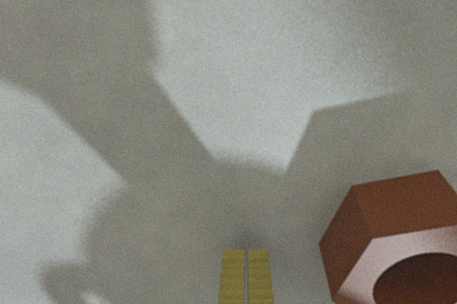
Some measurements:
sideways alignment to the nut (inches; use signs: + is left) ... -1.4
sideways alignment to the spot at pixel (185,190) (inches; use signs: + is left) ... +0.6
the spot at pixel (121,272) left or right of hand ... left
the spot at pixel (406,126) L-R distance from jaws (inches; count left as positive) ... -1.5
